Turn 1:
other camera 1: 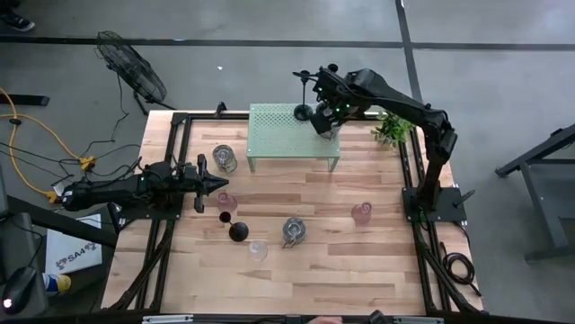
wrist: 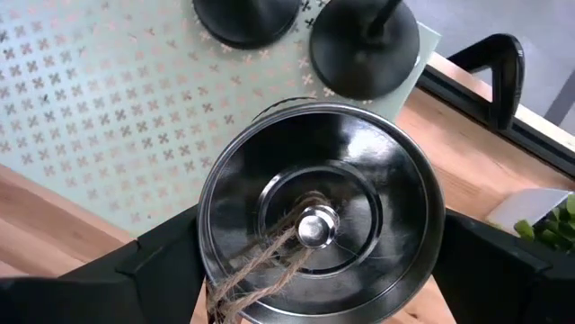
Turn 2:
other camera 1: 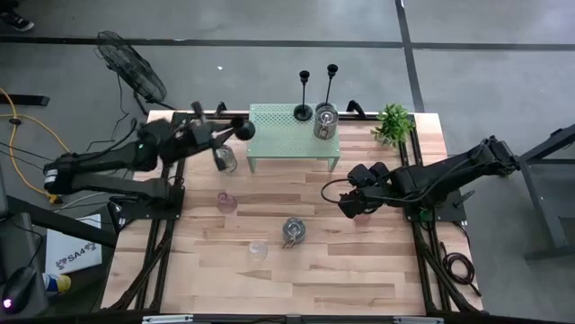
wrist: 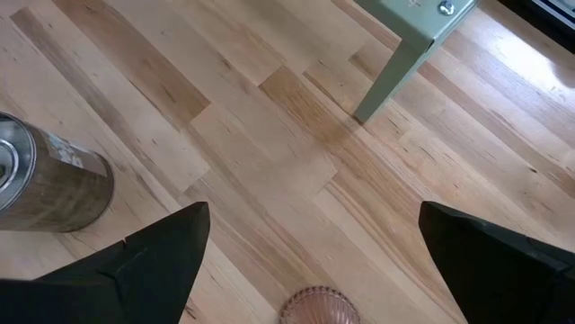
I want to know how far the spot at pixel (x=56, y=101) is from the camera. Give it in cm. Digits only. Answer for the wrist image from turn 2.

28.9

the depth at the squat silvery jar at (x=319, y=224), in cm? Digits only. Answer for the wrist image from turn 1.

7.9

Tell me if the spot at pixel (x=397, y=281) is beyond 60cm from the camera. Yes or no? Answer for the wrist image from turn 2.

No

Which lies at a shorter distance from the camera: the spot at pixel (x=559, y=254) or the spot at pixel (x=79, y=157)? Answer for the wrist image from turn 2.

spot at pixel (x=559, y=254)

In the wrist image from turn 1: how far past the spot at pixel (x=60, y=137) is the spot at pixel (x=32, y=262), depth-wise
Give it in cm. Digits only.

14.3

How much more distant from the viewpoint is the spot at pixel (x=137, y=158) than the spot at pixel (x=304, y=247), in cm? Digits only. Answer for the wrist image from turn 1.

10.8

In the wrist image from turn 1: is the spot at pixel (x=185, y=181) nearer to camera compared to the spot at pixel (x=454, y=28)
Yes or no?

Yes

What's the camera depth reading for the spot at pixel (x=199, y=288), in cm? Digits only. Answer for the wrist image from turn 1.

8.9

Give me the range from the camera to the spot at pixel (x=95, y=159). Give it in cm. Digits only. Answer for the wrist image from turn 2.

25.3

